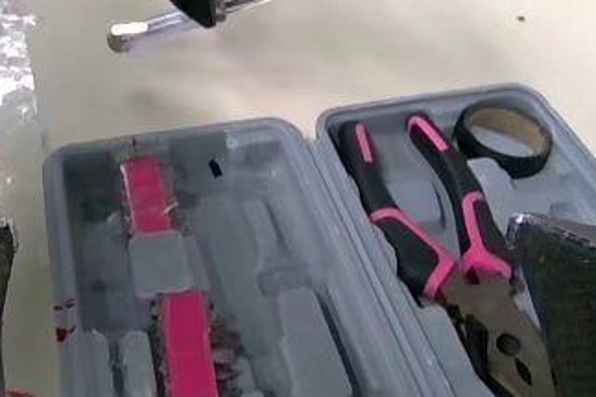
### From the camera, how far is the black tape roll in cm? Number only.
33.9

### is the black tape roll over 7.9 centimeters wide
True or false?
False

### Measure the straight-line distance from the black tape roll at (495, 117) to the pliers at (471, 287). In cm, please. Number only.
10.2

